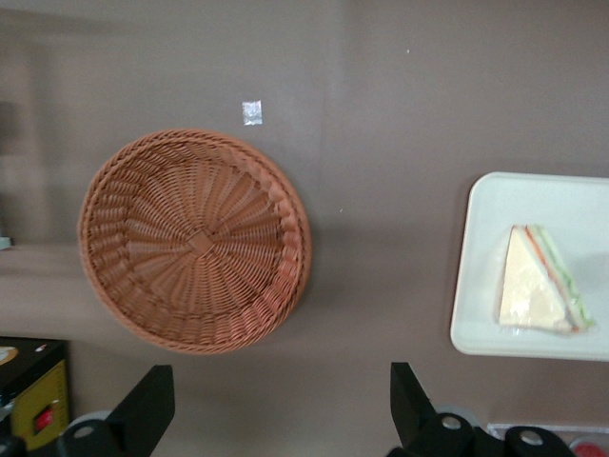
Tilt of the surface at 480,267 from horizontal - 1 degree
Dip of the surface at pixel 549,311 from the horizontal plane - 82 degrees
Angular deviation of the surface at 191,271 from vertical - 88 degrees
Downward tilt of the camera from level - 79 degrees
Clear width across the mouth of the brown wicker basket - 27.2 cm
